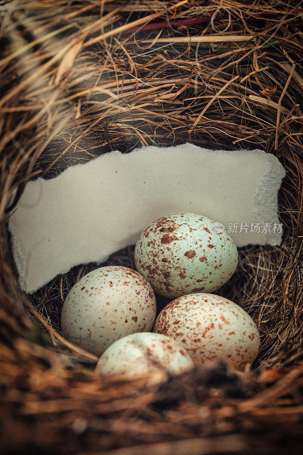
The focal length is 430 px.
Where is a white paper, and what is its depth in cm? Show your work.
Position in the image: (136, 202)
Edge pixels: (11, 232), (284, 173)
Apparent size = sqrt((284 - 11)**2 + (232 - 173)**2) = 279 px
Physical size ~ 6.4 cm
Depth = focal length * physical size / apparent size = 430 * 6.4 / 279 = 9.9 cm
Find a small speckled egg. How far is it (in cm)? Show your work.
Position in the image: (210, 329)
Edge pixels: (162, 310), (258, 348)
Apparent size = sqrt((258 - 162)**2 + (348 - 310)**2) = 103 px
Physical size ~ 2.0 cm
Depth = focal length * physical size / apparent size = 430 * 2.0 / 103 = 8.3 cm
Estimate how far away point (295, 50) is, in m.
0.087
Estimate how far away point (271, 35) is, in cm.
8.5
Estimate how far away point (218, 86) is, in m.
0.094
